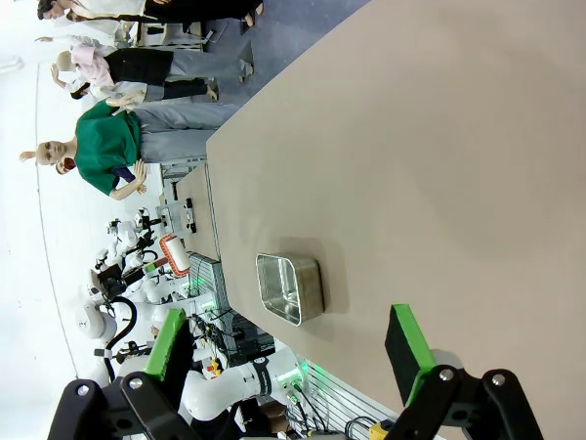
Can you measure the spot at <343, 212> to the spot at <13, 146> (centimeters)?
roughly 477 cm
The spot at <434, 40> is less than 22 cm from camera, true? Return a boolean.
false
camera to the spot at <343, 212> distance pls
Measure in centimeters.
About 54 cm.
